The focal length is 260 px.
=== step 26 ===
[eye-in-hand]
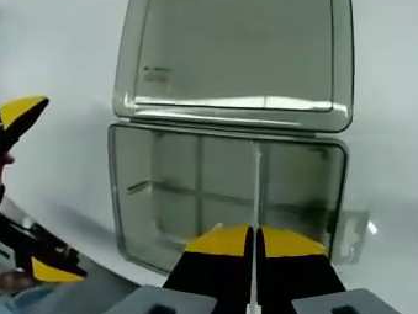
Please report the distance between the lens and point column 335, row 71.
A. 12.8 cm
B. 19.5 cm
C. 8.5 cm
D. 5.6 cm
A
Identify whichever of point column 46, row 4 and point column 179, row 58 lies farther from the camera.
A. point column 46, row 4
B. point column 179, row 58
A
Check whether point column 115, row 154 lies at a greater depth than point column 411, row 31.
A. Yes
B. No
A
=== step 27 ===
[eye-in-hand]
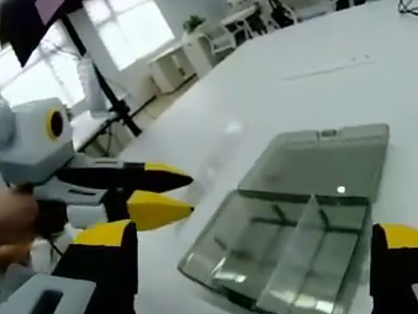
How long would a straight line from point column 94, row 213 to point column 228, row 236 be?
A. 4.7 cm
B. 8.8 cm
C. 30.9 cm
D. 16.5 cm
D
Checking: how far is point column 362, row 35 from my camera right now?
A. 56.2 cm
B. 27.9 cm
A
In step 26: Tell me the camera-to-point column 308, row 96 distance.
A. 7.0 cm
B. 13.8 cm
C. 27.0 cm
B
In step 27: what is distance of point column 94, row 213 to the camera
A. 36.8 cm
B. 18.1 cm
B
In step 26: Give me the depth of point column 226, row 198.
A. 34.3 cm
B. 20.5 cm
B
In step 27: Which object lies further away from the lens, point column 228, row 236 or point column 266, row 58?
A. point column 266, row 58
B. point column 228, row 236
A
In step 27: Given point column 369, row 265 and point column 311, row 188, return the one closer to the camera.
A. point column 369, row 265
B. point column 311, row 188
A
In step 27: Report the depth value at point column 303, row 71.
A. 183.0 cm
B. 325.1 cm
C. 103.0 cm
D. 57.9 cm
D
